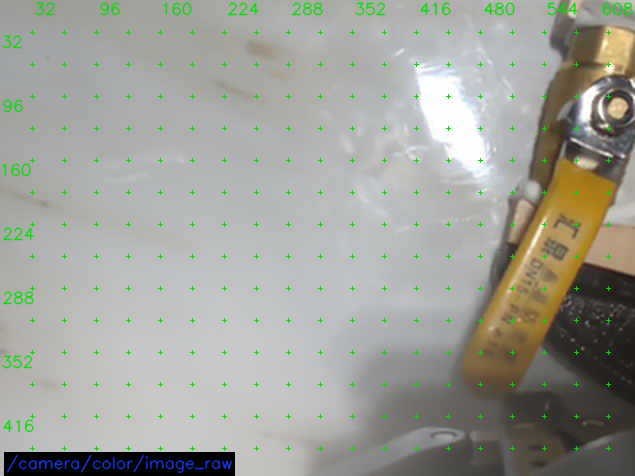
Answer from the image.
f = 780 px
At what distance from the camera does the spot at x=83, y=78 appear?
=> 28 cm.
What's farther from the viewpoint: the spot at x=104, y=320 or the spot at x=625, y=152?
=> The spot at x=104, y=320.
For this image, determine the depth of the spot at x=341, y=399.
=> 27 cm.
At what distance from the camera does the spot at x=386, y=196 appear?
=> 27 cm.
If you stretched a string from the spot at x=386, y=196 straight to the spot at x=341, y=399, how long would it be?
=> 7 cm.
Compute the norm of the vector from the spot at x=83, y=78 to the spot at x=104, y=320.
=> 8 cm.
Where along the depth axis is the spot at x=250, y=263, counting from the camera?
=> 27 cm.
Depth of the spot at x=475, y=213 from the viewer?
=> 26 cm.
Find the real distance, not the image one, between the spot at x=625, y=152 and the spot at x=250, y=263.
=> 13 cm.
